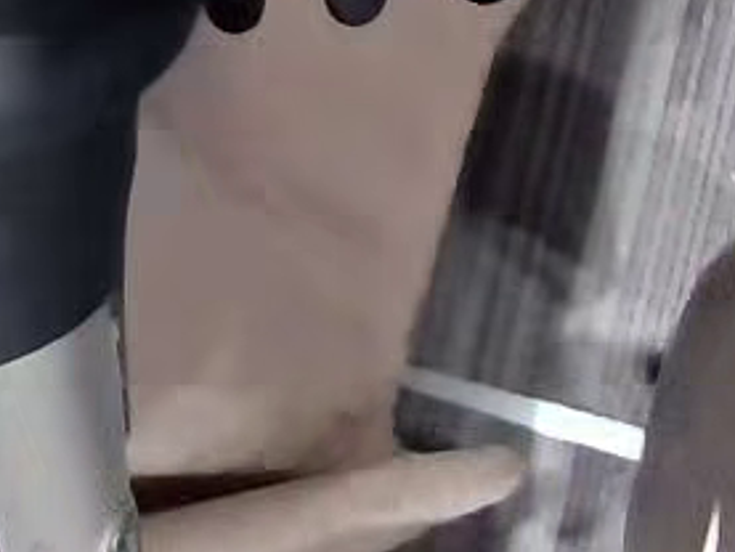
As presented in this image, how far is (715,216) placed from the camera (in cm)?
60.2

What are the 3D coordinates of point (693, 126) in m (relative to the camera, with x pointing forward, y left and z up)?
(0.611, -0.232, 0.110)

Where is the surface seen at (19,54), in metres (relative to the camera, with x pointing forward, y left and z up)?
(0.049, 0.023, 0.015)

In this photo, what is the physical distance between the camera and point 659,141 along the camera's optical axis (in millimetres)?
616

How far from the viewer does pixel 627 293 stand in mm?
611

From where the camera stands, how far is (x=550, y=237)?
0.628 m

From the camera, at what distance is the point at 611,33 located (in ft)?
2.073

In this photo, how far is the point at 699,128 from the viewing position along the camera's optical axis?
2.001 ft

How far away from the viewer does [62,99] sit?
52 millimetres

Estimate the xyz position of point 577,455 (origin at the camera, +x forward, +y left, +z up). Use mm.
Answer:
(610, -145, -125)

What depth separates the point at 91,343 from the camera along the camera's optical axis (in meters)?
0.068

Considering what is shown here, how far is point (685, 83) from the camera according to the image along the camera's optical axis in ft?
2.018
